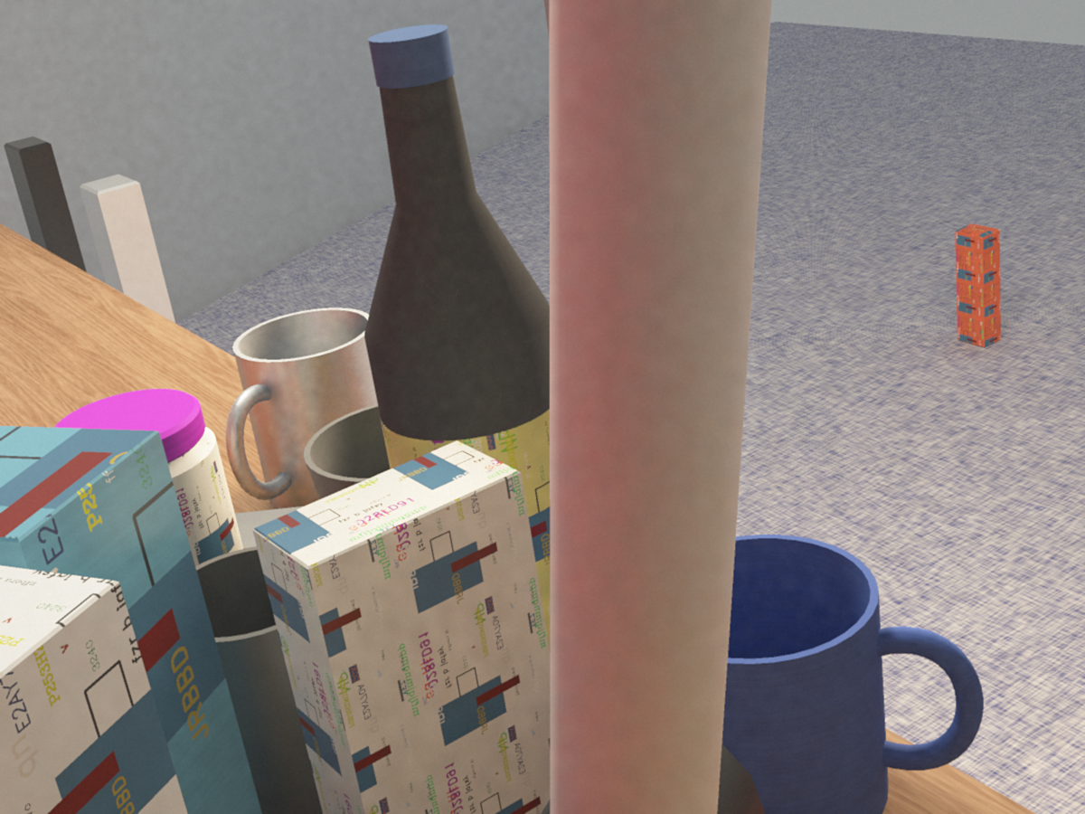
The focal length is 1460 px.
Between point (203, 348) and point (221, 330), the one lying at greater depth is point (221, 330).
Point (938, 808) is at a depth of 0.561 m.
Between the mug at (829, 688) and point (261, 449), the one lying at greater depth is point (261, 449).
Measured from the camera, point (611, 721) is 0.331 m away.
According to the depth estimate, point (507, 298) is 0.563 m from the camera.
